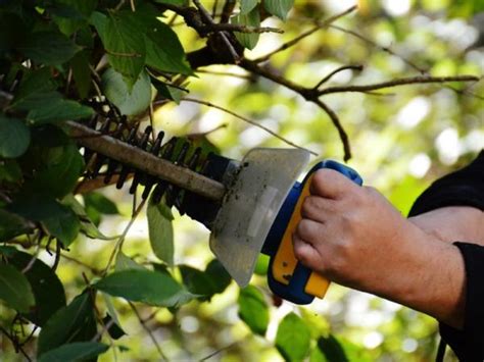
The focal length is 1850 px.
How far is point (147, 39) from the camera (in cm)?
180.9
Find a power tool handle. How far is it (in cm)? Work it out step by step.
Pixel: (285, 258)
Edges: (286, 299), (327, 160)
Apparent size = √((327 − 286)² + (299 − 160)²) = 145 px
Real size ≈ 15.5 cm
Distance = focal length × real size / apparent size = 1850 × 15.5 / 145 = 197.8 cm
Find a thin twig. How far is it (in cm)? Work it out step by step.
Pixel: (397, 83)
Edges: (318, 93), (477, 76)
Apparent size = √((477 − 318)² + (93 − 76)²) = 160 px
Real size ≈ 20.4 cm
Distance = focal length × real size / apparent size = 1850 × 20.4 / 160 = 235.9 cm
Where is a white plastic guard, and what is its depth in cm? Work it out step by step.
Pixel: (253, 207)
Edges: (225, 267), (281, 149)
Apparent size = √((281 − 225)² + (267 − 149)²) = 131 px
Real size ≈ 14.0 cm
Distance = focal length × real size / apparent size = 1850 × 14.0 / 131 = 197.7 cm
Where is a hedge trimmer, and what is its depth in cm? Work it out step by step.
Pixel: (219, 196)
Edges: (67, 122), (327, 281)
Apparent size = √((327 − 67)² + (281 − 122)²) = 305 px
Real size ≈ 32.4 cm
Distance = focal length × real size / apparent size = 1850 × 32.4 / 305 = 196.5 cm
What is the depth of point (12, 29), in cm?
165.9
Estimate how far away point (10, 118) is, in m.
1.619
